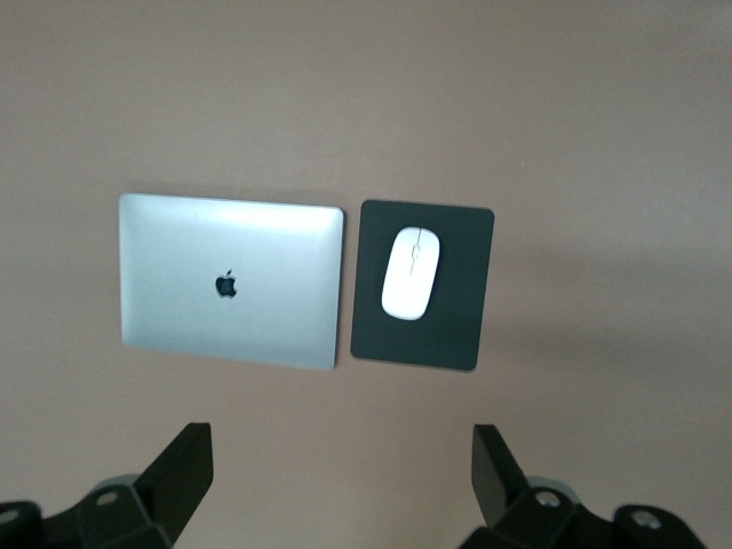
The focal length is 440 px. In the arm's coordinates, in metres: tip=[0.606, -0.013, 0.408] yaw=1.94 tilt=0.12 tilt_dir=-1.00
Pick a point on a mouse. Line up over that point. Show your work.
Mouse: pixel (415, 251)
Where the gripper would land: (399, 293)
Gap right in the picture: about 0.020 m
Gap up in the picture: about 0.054 m
Picture right, in the arm's axes = (cos(yaw), sin(yaw)) = (cos(1.94), sin(1.94)) = (-0.361, 0.933)
Picture up, in the arm's axes = (-sin(yaw), cos(yaw)) = (-0.933, -0.361)
Move = gap right * picture right + gap up * picture up = 0.020 * (-0.361, 0.933) + 0.054 * (-0.933, -0.361) = (-0.058, -0.001) m
Target = tip + move = (0.606, -0.013) + (-0.058, -0.001) = (0.548, -0.014) m
Distance to move = sqrt((-0.058)^2 + (-0.001)^2) = 0.058 m
Lined up before moving (within 0.02 m)? 0.058 >= 0.02, so no
